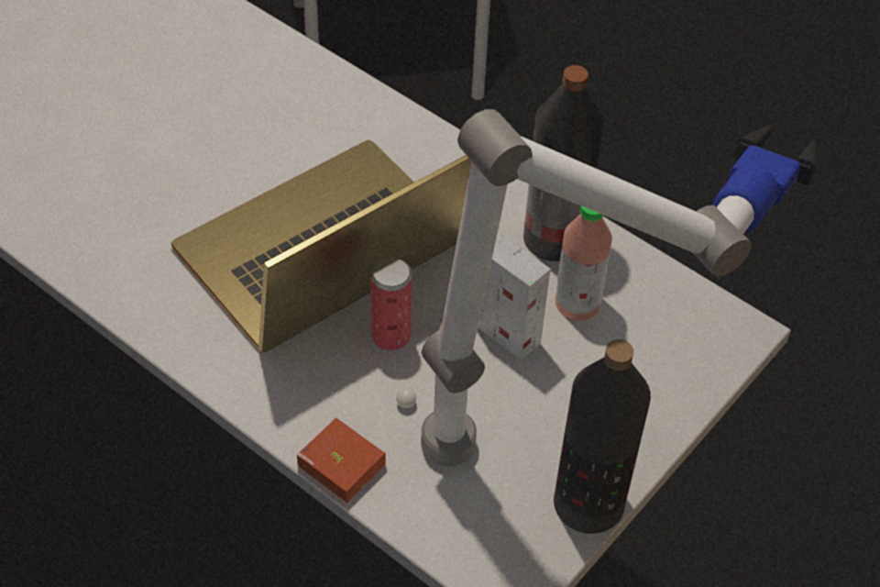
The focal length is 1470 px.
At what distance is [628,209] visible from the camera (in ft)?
4.983

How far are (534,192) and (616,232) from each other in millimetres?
177

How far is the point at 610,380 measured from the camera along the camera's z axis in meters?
1.577

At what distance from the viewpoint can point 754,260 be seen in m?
3.147

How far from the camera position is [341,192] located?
6.905 feet

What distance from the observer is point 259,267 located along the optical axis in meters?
2.012

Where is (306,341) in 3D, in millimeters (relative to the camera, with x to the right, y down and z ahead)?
(-177, 64, 1950)

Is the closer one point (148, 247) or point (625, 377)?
point (625, 377)

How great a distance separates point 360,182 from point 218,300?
0.287 m

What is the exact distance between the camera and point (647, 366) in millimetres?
1939

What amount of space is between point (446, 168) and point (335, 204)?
0.932 feet

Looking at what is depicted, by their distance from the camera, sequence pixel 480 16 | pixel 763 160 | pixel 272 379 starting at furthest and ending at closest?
pixel 480 16, pixel 272 379, pixel 763 160

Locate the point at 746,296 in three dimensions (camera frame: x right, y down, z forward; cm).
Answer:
(64.3, 0.7, 308.4)

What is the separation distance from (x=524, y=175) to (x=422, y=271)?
57.6 centimetres

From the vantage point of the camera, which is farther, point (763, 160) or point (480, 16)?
point (480, 16)

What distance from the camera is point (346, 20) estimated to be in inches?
141.74

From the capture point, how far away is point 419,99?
3.432 metres
